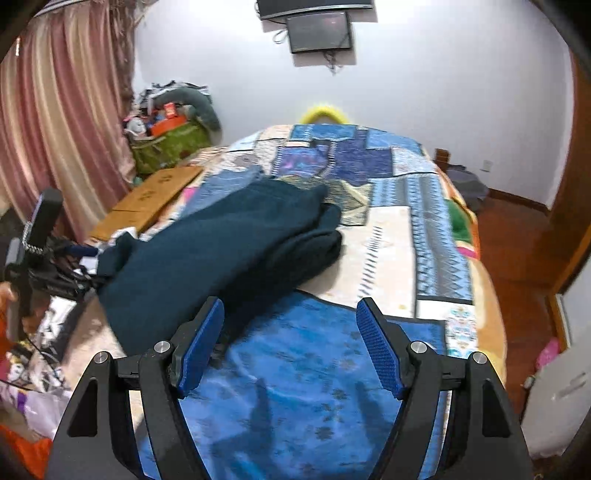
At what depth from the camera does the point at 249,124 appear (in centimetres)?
159.9

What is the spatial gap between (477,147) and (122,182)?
2725 mm

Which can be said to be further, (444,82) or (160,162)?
(160,162)

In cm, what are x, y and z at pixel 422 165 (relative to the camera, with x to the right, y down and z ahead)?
(36.2, -21.9, 53.0)

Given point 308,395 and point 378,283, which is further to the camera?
point 378,283

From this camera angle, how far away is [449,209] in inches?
15.54

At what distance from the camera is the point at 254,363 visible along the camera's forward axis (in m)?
0.183

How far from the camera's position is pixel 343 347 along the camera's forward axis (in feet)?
0.667

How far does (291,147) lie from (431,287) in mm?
683

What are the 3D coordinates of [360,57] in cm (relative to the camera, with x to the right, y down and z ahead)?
(43.7, -118.4, 102.9)

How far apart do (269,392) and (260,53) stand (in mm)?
1769

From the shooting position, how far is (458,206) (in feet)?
1.289

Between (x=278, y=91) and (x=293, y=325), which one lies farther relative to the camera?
(x=278, y=91)

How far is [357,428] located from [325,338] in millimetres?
98

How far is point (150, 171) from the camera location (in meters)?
1.585

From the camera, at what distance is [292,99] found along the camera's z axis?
1375 millimetres

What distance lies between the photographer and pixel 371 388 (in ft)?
0.526

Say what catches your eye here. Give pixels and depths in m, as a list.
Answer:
- patchwork bedspread (398, 240): 0.363 m
